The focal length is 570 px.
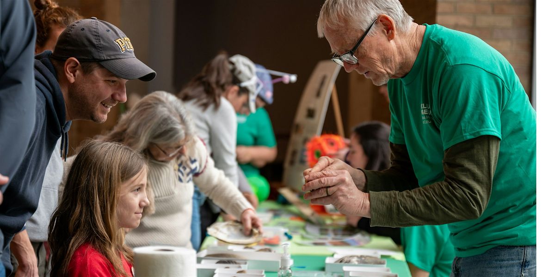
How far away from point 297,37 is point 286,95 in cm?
70

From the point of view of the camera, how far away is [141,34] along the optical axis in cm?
626

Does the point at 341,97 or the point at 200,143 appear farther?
the point at 341,97

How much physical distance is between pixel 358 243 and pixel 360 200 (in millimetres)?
1456

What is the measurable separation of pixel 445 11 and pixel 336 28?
2.89 meters

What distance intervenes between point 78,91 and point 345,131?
5181mm

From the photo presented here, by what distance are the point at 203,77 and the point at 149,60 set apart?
2.86m

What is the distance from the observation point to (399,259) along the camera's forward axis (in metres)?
2.56

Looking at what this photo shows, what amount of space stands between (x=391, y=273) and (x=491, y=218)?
52 centimetres

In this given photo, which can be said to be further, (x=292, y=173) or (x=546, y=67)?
(x=292, y=173)

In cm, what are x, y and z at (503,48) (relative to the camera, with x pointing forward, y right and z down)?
(423, 169, -68)

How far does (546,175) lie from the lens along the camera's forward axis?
58.9 inches

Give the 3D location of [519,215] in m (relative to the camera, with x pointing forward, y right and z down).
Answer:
(1.61, 0.69, 0.22)

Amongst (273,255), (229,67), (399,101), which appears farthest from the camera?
(229,67)

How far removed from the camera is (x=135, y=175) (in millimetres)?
1913

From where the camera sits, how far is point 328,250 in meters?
2.79

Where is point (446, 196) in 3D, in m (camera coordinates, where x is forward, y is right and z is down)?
(1.48, 0.44, 0.15)

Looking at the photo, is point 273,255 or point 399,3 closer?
point 399,3

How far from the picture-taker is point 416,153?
176cm

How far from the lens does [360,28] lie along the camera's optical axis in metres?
1.60

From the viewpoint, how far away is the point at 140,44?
6.26 meters

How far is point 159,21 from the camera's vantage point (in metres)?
6.64

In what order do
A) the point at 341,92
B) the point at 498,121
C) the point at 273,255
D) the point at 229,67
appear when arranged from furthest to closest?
the point at 341,92 > the point at 229,67 > the point at 273,255 > the point at 498,121
